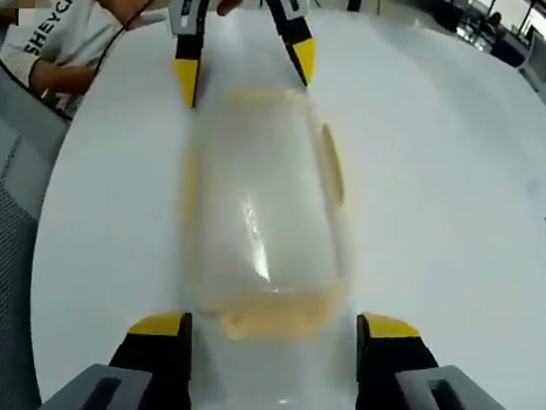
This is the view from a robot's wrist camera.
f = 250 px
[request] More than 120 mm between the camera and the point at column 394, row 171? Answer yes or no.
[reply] Yes
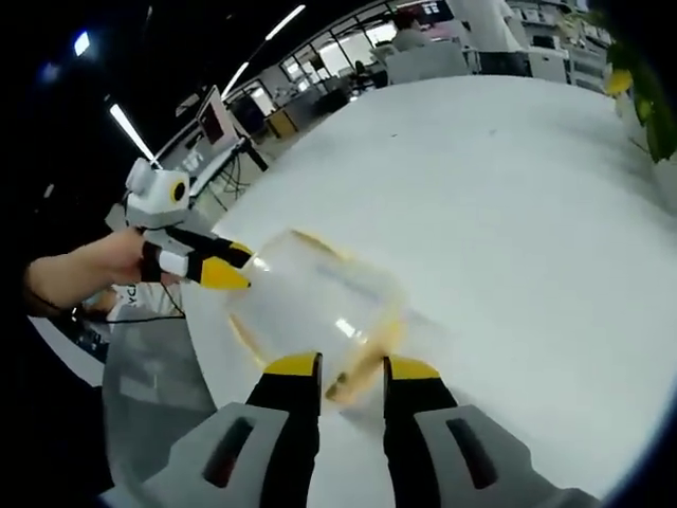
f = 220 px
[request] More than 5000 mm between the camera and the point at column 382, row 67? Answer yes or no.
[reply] No
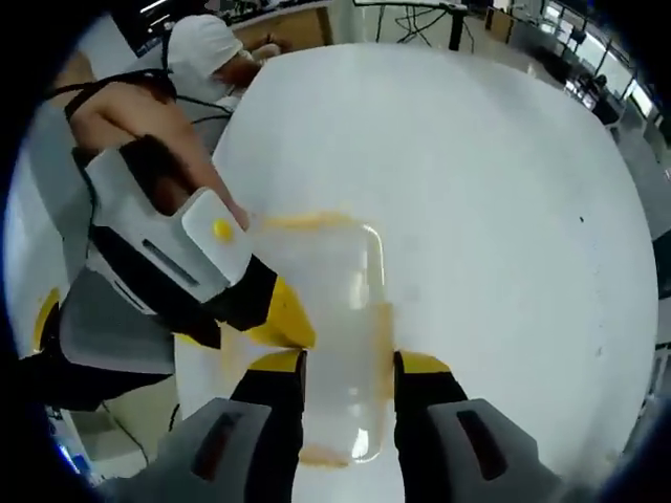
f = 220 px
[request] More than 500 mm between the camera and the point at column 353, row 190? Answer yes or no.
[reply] No
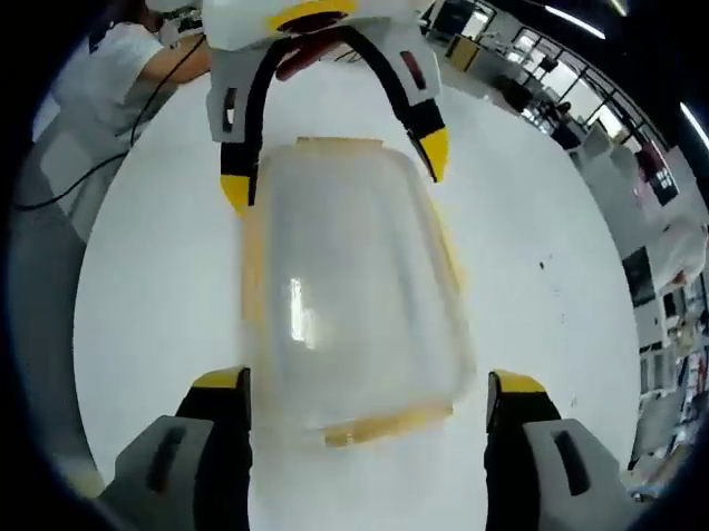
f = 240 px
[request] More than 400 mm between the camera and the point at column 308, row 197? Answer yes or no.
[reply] No
